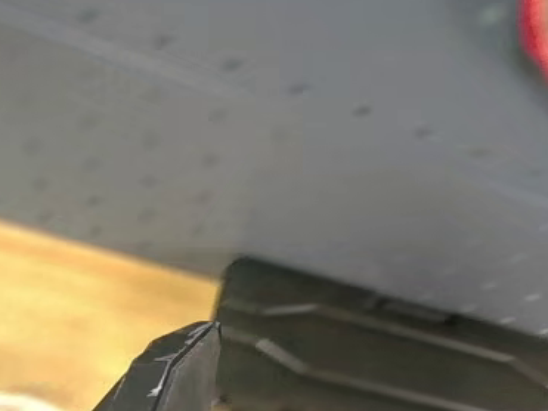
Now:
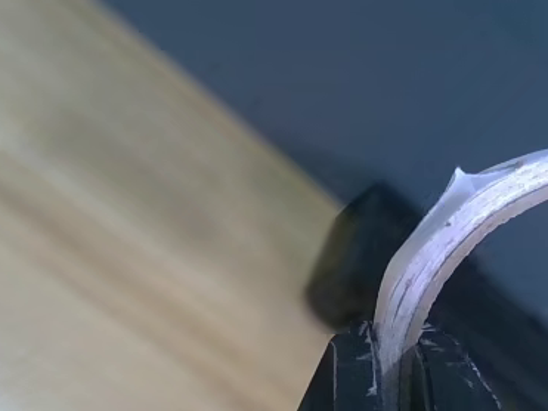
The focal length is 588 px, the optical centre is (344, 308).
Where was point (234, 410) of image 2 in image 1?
out of view
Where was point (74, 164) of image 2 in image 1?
out of view
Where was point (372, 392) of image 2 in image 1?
on the gripper
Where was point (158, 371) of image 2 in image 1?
out of view
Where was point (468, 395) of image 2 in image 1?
on the gripper
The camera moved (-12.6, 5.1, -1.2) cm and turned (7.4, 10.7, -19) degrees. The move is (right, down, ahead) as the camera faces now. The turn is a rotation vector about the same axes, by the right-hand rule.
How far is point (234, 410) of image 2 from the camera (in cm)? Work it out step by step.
Match in image 1: out of view, so can't triangulate
Estimated depth ≈ 21.4 cm
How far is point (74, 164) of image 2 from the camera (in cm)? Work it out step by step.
Match in image 1: out of view, so can't triangulate
Estimated depth ≈ 21.9 cm
